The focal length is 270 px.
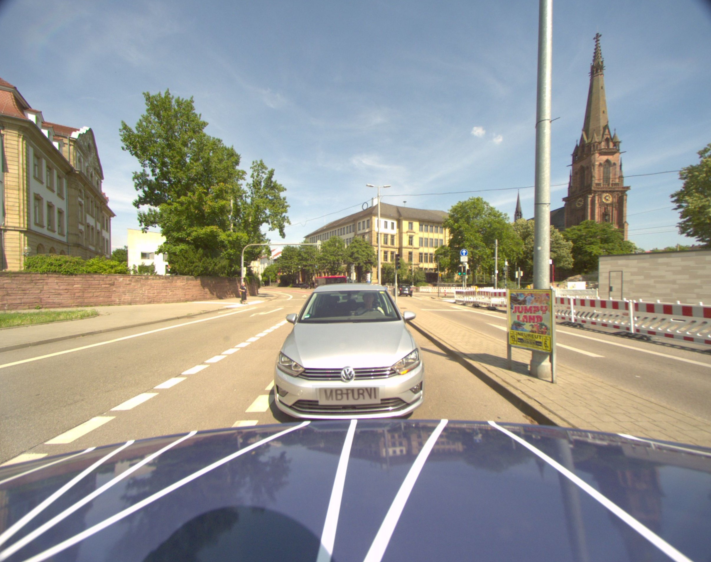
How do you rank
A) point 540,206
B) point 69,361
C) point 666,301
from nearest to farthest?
point 540,206 → point 69,361 → point 666,301

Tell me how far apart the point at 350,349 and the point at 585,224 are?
316ft

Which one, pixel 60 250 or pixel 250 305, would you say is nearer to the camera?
pixel 250 305

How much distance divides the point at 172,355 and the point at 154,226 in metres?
28.6

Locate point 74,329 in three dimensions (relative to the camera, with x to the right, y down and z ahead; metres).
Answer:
(-10.64, 1.83, 10.06)

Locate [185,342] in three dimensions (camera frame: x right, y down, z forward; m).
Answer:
(-5.20, 1.90, 8.14)

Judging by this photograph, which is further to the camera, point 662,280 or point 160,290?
point 160,290

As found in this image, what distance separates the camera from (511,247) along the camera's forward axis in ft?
179

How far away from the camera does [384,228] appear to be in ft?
234

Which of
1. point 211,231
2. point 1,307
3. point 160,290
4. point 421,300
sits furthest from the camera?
point 421,300

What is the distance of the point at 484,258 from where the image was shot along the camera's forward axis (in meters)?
55.4

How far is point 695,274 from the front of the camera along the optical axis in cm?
1054

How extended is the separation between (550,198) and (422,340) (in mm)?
4962

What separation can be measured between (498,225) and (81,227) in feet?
218

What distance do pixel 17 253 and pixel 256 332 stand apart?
2889 cm

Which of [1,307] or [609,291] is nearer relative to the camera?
[609,291]

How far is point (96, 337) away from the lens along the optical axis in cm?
921

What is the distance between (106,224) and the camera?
166ft

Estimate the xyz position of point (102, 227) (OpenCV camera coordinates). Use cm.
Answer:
(-4208, -898, 4463)

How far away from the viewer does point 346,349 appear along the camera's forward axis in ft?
10.1

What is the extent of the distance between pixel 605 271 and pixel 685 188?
1915 inches

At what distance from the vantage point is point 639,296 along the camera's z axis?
11.8 m

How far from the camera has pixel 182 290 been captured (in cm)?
2298
